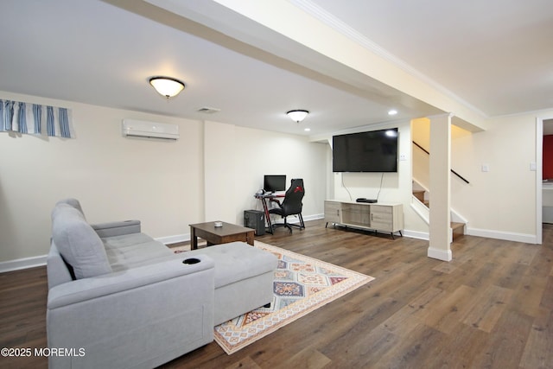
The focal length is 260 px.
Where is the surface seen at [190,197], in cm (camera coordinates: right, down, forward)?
(-160, 24, 481)

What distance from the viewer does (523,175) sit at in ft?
14.7

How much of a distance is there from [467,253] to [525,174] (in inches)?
78.4

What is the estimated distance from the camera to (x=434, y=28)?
192 centimetres

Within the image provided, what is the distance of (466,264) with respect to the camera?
336cm

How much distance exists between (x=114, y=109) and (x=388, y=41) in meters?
3.90

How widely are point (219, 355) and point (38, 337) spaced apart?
1.41 metres

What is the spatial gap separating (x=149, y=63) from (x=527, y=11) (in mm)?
2959

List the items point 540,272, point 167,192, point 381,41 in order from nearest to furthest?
point 381,41 → point 540,272 → point 167,192

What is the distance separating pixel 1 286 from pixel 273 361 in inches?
126

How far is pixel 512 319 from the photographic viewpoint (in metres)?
2.10

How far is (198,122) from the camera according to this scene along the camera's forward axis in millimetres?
4879

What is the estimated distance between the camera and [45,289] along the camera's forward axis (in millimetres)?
2744

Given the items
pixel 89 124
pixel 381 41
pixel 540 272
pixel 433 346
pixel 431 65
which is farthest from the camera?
pixel 89 124

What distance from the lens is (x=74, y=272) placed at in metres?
1.49

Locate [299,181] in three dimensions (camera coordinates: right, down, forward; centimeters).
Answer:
(46, -7, 521)

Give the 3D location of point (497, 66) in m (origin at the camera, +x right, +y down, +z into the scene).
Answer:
(2.21, -1.18, 2.59)

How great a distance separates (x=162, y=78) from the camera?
275cm

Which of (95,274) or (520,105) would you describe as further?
(520,105)

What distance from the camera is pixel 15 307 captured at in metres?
2.36

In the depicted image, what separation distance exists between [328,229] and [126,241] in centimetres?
391

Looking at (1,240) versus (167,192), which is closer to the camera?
(1,240)

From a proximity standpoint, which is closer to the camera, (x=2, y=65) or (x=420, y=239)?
(x=2, y=65)
